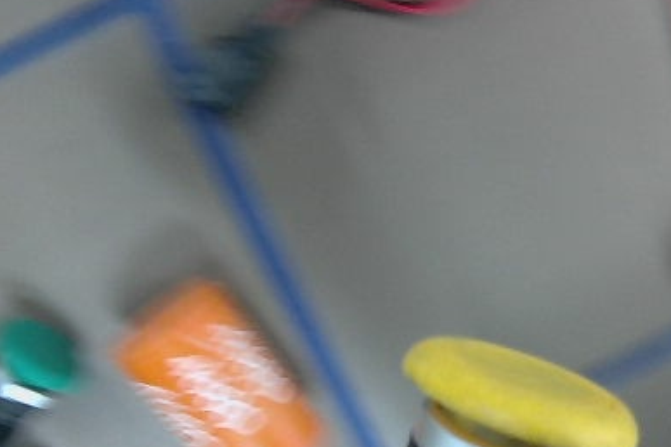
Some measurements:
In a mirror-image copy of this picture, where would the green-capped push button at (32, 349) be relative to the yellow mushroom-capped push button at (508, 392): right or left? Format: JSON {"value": "right"}
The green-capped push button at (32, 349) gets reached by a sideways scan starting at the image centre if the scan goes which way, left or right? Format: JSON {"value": "left"}
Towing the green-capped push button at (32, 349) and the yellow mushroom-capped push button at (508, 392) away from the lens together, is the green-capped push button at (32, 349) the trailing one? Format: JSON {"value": "no"}
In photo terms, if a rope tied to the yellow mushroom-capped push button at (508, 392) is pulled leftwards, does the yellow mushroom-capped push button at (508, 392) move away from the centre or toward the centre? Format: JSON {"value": "toward the centre"}
